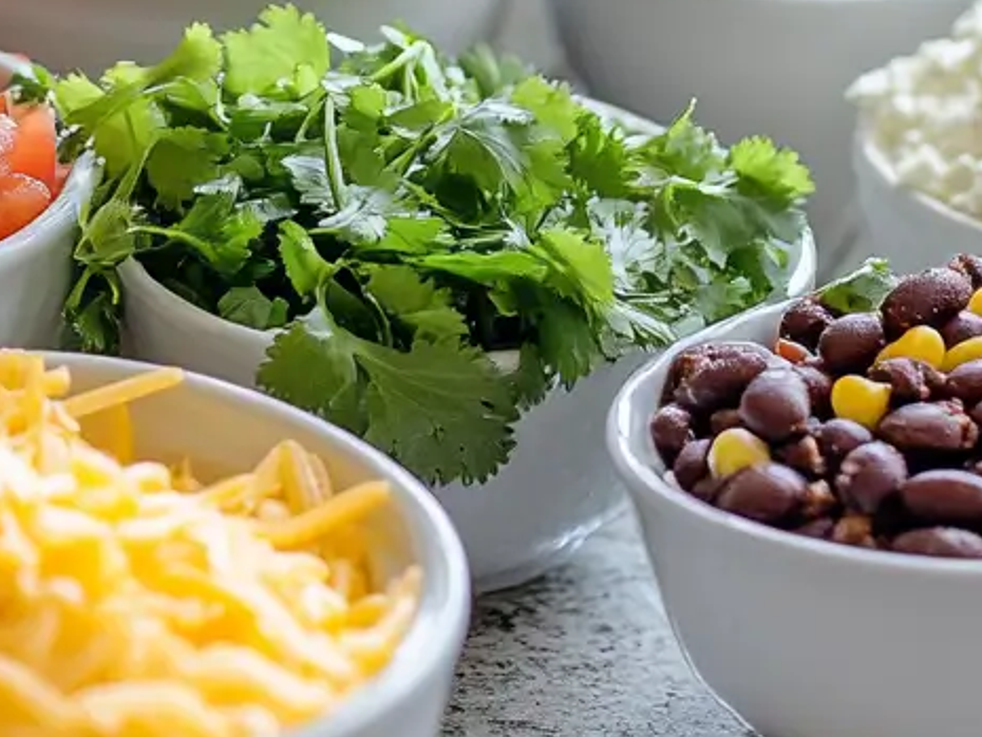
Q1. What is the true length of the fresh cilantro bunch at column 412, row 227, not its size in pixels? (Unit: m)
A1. Approx. 0.110 m.

